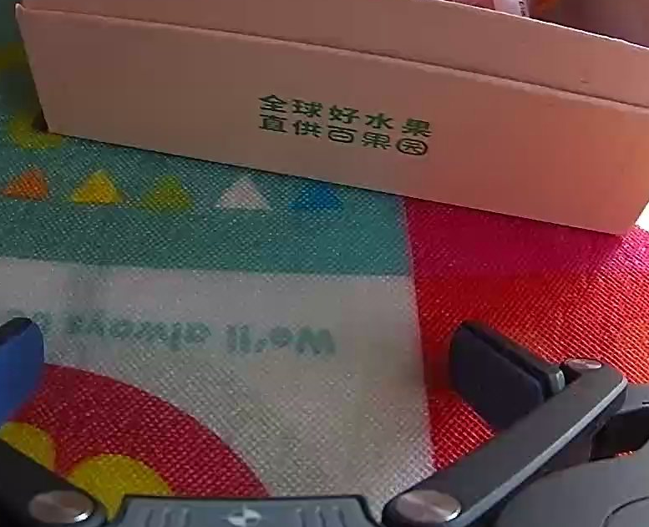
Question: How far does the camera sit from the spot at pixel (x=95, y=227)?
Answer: 172 millimeters

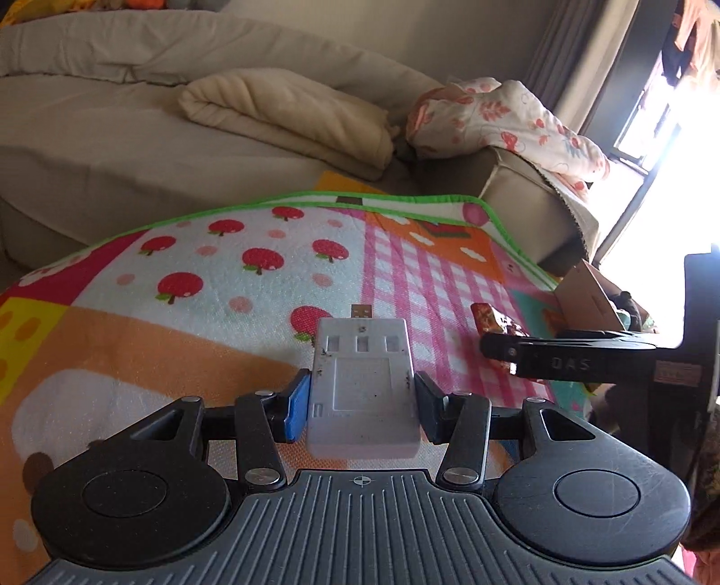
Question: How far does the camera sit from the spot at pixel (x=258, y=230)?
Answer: 263 millimeters

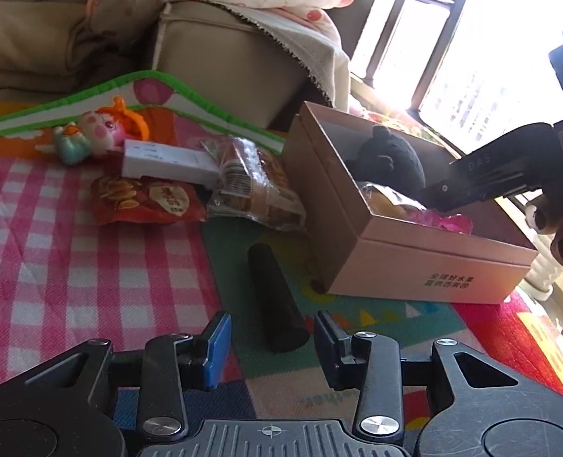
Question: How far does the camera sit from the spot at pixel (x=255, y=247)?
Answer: 240 millimeters

